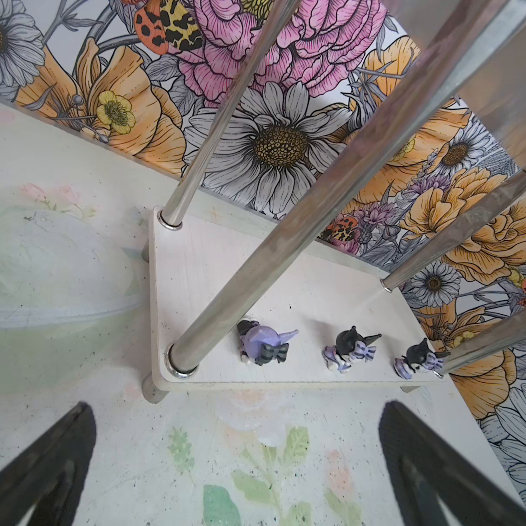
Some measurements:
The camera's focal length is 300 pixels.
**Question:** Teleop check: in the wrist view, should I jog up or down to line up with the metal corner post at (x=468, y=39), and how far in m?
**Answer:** 0.103 meters up.

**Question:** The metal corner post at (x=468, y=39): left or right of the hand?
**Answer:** Right.

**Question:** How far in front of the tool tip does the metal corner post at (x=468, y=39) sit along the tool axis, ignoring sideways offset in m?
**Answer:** About 0.056 meters.

